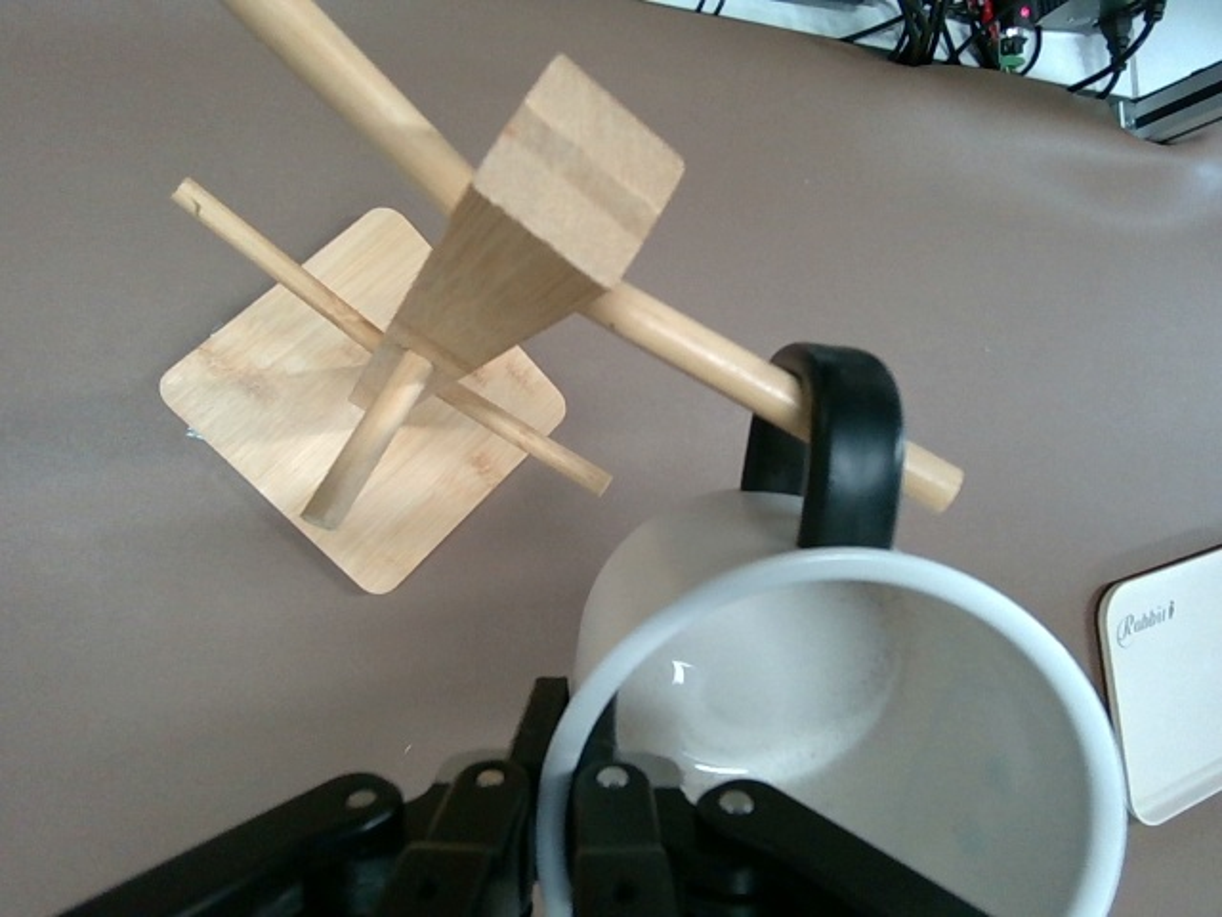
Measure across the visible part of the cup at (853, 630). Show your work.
True size: about 7.6 cm
Endpoints: (580, 628), (1048, 632)
Size in the image = sqrt((1048 - 580)^2 + (632 - 628)^2) = 468 px
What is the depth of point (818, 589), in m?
0.167
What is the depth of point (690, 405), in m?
0.502
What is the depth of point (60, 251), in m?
0.365
